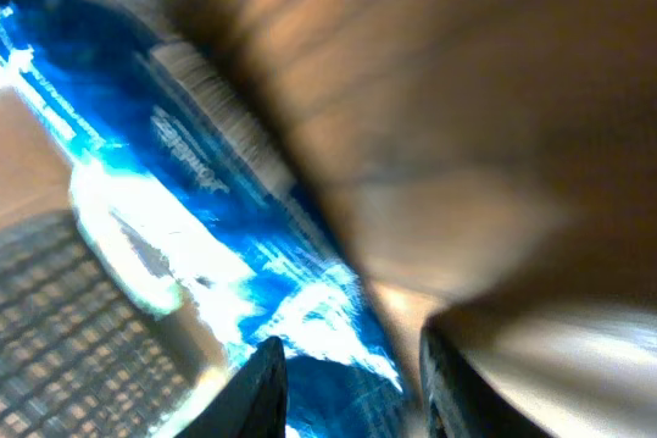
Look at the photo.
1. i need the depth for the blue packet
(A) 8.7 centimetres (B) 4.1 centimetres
(A) 8.7 centimetres
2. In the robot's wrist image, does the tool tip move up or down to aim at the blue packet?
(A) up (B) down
(A) up
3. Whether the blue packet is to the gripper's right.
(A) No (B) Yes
(A) No
